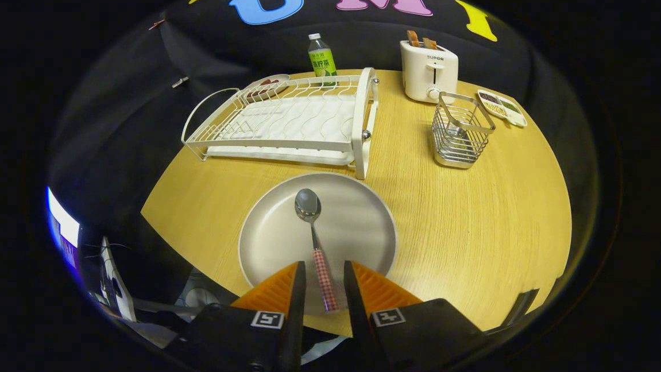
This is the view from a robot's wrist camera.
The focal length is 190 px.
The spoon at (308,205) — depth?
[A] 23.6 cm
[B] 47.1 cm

A

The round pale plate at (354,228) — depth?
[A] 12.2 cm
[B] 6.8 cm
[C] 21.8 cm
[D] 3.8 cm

C

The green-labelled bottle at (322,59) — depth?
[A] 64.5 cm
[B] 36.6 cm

B

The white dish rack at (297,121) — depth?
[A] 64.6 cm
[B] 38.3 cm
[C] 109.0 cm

B

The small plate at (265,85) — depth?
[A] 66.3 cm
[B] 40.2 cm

B

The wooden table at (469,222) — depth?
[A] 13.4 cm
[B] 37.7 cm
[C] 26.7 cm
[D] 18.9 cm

D

